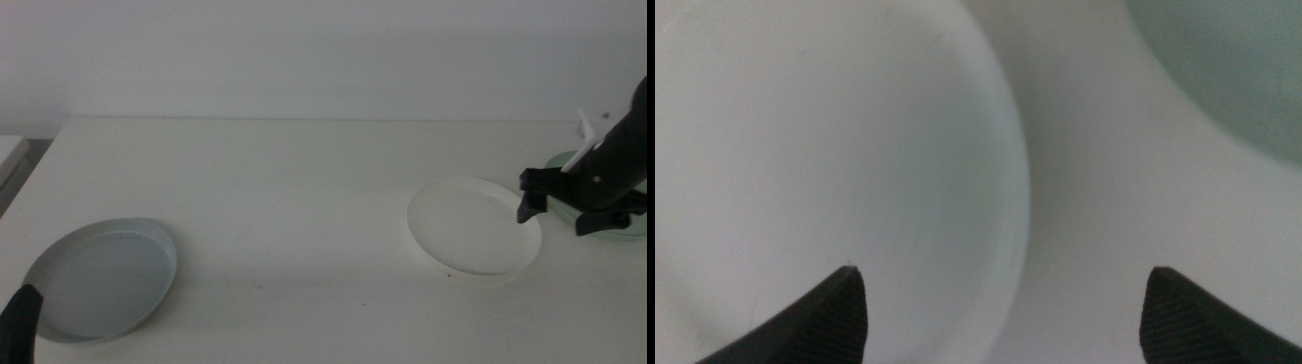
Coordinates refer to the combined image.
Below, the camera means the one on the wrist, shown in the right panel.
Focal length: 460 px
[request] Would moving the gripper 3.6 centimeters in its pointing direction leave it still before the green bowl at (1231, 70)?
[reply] Yes.
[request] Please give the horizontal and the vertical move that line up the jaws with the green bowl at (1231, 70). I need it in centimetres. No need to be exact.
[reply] 8 centimeters to the right and 5 centimeters up.
